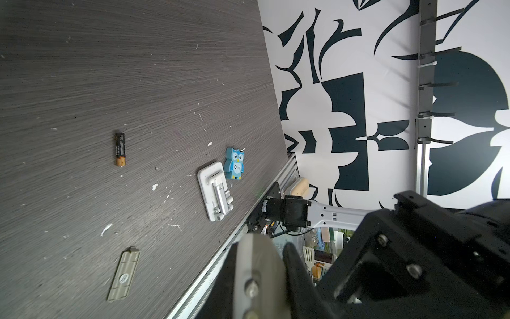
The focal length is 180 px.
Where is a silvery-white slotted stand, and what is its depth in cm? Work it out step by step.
Pixel: (216, 196)
Edge pixels: (208, 165), (223, 217)
Span in pixels = sqrt((223 - 208)^2 + (217 - 165)^2) = 54 px
True span ≈ 11.0 cm
Depth = focal length * true span / span in pixels = 180 * 11.0 / 54 = 36.7 cm
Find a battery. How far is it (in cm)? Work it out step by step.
Pixel: (119, 135)
Edge pixels: (120, 133), (120, 166)
Span in pixels = 166 - 133 = 33 px
True span ≈ 4.3 cm
Depth = focal length * true span / span in pixels = 180 * 4.3 / 33 = 23.5 cm
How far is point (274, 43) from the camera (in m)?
0.673
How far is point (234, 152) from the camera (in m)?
0.433
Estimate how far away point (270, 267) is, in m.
0.072
